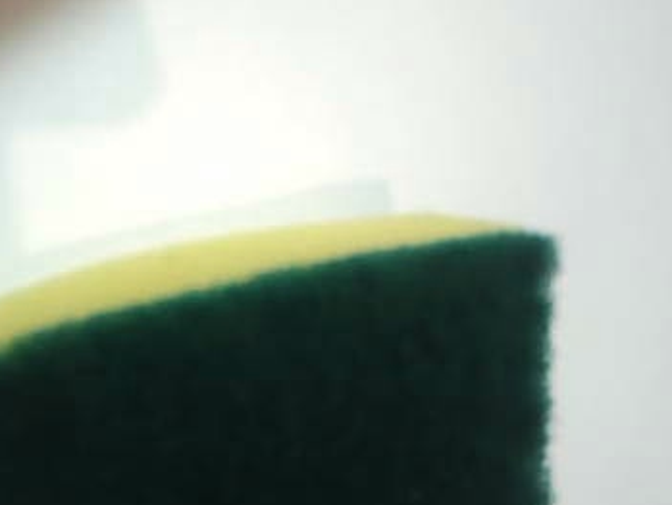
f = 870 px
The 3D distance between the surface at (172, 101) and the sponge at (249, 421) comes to 43 mm.
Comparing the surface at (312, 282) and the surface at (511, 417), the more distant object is the surface at (511, 417).
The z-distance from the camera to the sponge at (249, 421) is 114 mm.
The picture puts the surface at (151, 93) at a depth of 106 mm.
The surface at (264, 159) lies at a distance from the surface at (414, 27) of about 35 mm.
